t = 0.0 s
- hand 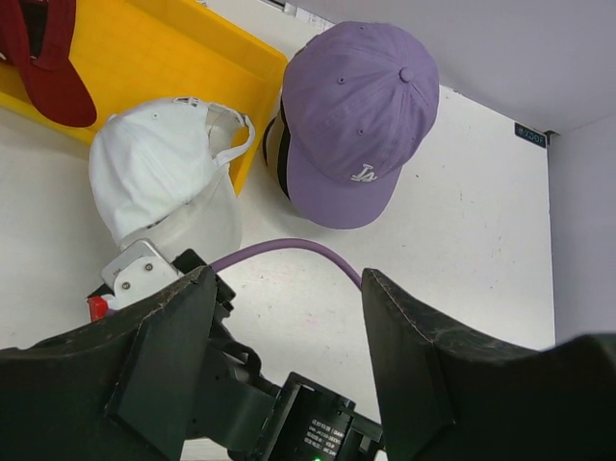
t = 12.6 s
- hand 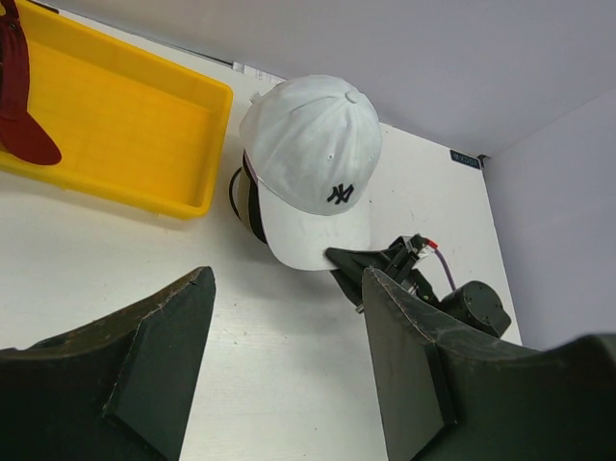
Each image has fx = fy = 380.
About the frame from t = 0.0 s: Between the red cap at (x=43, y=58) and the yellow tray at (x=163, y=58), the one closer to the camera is the red cap.
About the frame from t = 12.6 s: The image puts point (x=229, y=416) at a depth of 0.513 metres.
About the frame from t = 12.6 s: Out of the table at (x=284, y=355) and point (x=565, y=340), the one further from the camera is point (x=565, y=340).
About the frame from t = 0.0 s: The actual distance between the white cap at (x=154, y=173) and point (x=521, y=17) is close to 0.649 metres.
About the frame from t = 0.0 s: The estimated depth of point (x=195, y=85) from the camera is 0.557 metres.
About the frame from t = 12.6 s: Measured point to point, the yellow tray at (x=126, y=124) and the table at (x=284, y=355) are 0.435 metres apart.
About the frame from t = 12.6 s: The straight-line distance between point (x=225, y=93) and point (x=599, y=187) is 0.790 metres.
